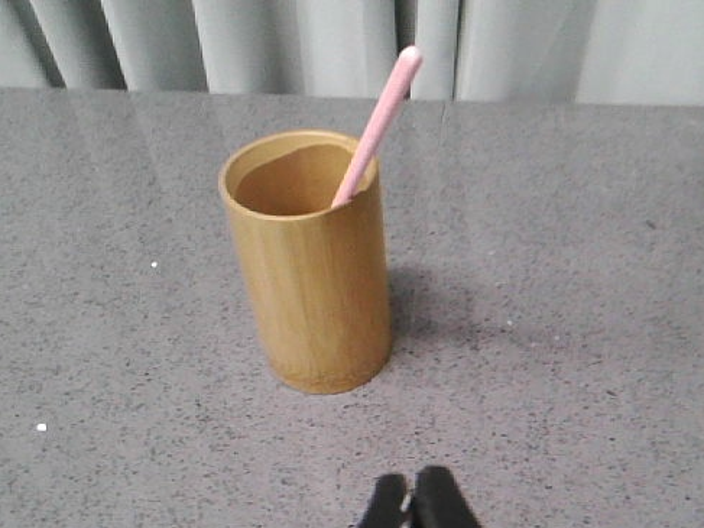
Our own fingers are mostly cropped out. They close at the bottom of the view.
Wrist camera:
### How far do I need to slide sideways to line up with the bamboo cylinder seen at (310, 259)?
5 cm left or so.

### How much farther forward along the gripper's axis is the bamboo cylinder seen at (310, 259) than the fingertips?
It's 24 cm.

